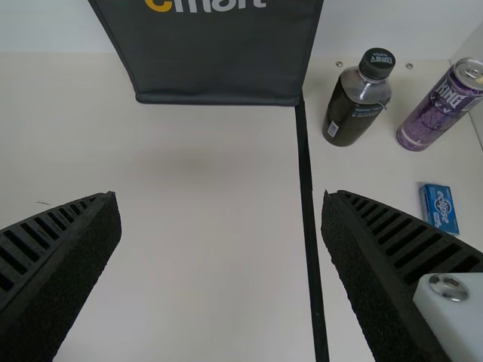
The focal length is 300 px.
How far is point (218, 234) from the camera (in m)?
0.441
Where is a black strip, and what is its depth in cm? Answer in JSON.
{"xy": [321, 345], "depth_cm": 38.2}
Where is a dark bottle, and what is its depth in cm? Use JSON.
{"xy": [363, 92], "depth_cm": 39.3}
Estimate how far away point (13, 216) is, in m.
0.449
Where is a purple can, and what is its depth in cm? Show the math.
Position in the image: (456, 93)
Edges: (430, 91), (457, 120)
Apparent size = √((457 - 430)² + (120 - 91)²) = 40 px
Physical size ≈ 5.5 cm
Distance = focal length · physical size / apparent size = 300 · 5.5 / 40 = 41.2 cm
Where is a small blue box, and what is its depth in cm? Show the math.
Position in the image: (436, 199)
Edges: (423, 213), (453, 207)
Apparent size = √((453 - 423)² + (213 - 207)²) = 31 px
Physical size ≈ 4.4 cm
Distance = focal length · physical size / apparent size = 300 · 4.4 / 31 = 42.6 cm
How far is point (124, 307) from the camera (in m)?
0.397
